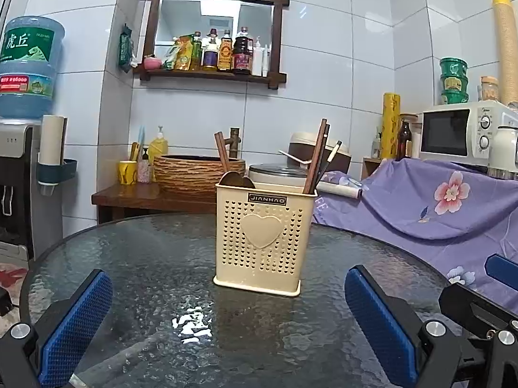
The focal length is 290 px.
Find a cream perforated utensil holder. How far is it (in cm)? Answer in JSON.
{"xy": [261, 239], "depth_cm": 40.5}
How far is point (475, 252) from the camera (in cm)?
60.5
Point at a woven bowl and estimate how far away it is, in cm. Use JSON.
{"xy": [197, 171], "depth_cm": 105.8}
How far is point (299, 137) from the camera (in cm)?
131.3
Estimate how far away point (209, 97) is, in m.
1.449
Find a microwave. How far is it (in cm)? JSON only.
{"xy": [462, 130], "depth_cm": 85.3}
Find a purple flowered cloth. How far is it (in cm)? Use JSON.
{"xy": [467, 208], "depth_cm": 70.1}
